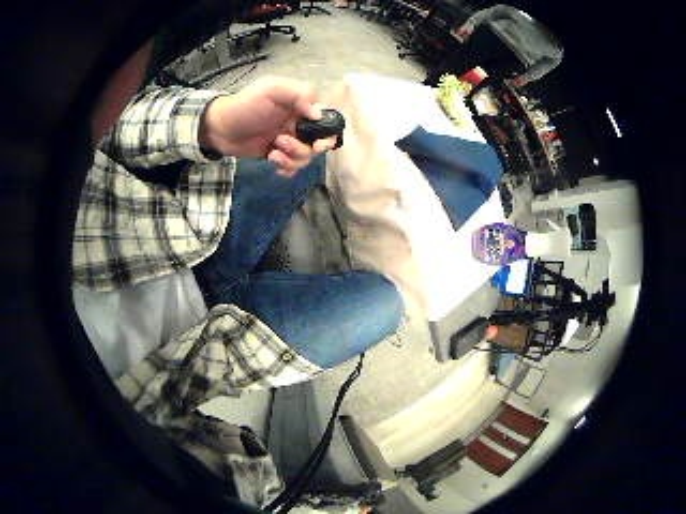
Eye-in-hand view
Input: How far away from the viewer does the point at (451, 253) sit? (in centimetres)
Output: roughly 33.1 centimetres
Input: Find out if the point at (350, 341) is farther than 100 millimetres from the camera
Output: yes
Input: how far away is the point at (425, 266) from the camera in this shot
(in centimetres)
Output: roughly 31.4 centimetres
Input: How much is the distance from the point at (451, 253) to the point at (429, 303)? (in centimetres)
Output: roughly 12.3 centimetres
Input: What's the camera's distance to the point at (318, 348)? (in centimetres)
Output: roughly 23.3 centimetres
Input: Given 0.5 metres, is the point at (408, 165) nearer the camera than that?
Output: yes
